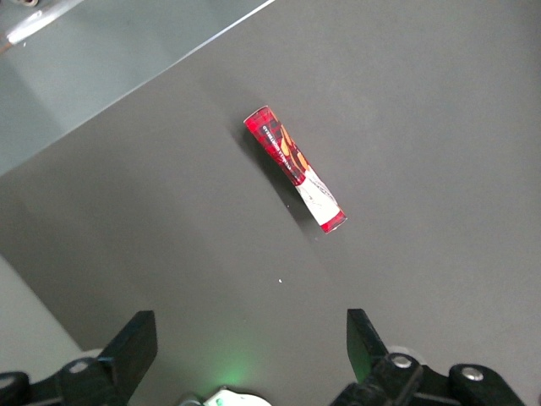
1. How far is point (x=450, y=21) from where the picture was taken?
About 0.536 m from the camera.
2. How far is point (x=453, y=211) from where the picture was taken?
About 0.614 m from the camera.
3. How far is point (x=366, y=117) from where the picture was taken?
About 0.570 m from the camera.
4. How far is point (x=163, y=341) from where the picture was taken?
About 0.675 m from the camera.
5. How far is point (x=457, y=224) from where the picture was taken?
About 0.620 m from the camera.
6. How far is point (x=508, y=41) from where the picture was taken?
About 0.545 m from the camera.
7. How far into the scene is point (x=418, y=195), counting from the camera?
Approximately 0.606 m.
